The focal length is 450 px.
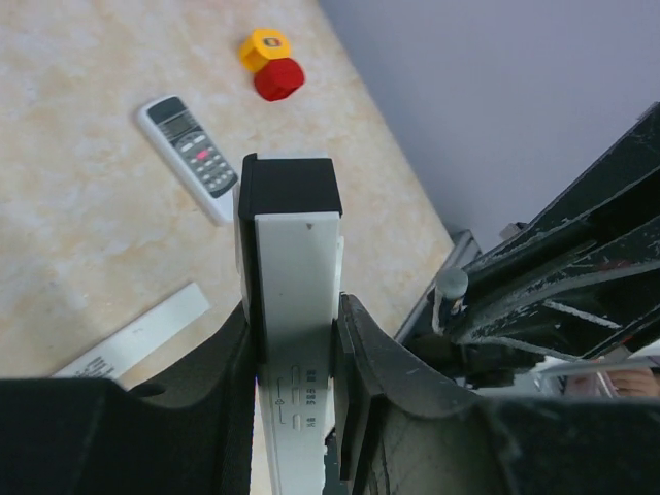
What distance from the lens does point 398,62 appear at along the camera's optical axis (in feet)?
2.44

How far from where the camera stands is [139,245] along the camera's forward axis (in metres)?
0.37

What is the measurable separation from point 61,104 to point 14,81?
3.5 centimetres

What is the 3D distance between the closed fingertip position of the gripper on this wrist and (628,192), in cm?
13.1

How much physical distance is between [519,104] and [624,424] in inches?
29.12

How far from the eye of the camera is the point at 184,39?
0.47 m

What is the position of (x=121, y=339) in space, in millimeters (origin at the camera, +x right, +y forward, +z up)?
(-161, 333, -71)

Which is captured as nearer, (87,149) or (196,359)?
(196,359)

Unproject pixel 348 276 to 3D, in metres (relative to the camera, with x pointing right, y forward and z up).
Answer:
(0.021, 0.550, -0.036)

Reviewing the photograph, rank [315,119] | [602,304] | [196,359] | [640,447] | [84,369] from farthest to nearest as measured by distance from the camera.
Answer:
1. [315,119]
2. [84,369]
3. [602,304]
4. [196,359]
5. [640,447]

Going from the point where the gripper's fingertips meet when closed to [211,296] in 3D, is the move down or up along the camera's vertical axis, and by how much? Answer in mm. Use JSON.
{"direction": "down", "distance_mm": 26}

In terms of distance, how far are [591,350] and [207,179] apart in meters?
0.34

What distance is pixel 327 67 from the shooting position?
2.172 ft

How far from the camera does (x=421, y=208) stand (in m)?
0.73

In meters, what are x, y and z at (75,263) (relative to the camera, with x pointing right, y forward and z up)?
(-0.194, 0.327, -0.012)

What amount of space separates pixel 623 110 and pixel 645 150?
1.819ft

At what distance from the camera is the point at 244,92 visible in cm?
51.9

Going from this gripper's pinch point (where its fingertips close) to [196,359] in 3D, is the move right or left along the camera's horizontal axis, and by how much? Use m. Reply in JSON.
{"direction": "left", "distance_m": 0.019}

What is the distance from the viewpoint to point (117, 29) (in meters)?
0.42

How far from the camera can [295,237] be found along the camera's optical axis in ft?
0.32

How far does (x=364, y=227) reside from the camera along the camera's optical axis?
0.61 m

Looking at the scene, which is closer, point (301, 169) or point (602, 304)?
point (301, 169)

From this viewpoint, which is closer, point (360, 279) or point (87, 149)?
point (87, 149)

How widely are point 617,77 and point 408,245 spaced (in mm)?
354

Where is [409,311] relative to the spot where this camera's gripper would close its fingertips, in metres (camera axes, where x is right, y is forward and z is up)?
(0.119, 0.474, -0.070)

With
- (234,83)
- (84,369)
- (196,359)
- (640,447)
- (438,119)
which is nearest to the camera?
(640,447)

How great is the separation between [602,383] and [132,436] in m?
0.85
